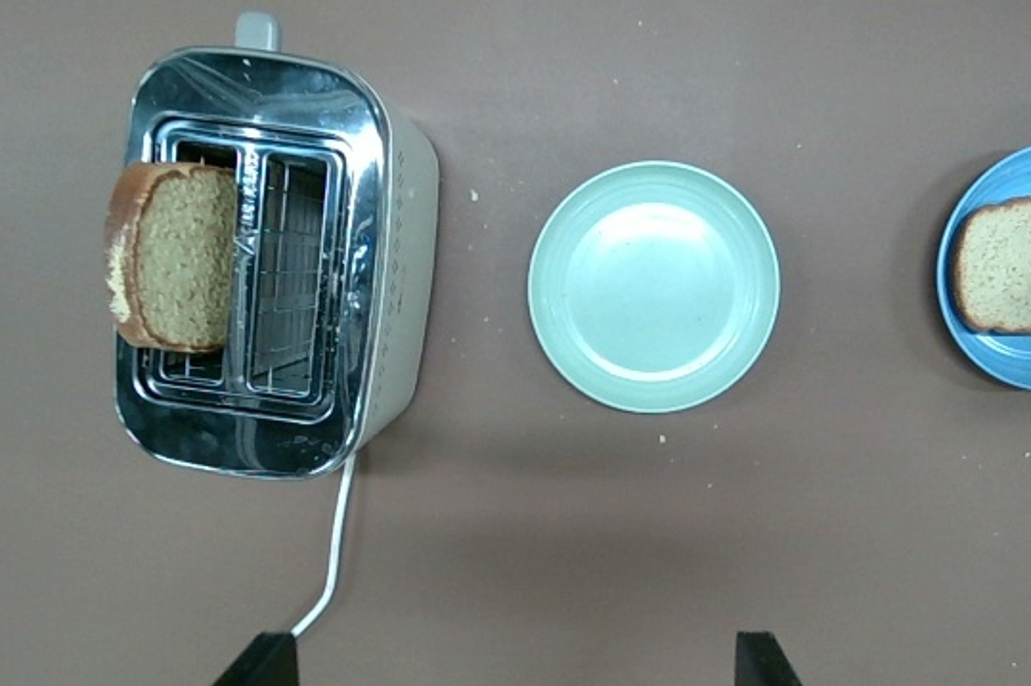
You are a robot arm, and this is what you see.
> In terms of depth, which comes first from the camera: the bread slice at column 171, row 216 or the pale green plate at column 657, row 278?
bread slice
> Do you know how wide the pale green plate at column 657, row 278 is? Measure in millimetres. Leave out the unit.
199
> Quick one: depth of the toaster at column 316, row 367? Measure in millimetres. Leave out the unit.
438
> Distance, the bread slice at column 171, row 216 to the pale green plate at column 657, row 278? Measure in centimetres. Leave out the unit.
35.3
